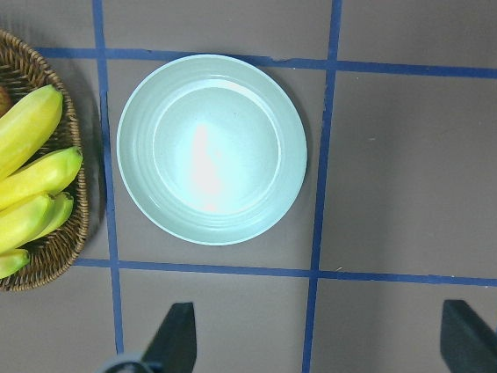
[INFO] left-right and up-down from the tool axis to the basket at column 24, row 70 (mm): left: 286; up: 124
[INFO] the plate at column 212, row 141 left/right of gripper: left
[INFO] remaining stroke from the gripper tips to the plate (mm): 297
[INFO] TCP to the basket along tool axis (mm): 281
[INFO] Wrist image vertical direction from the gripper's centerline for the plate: up
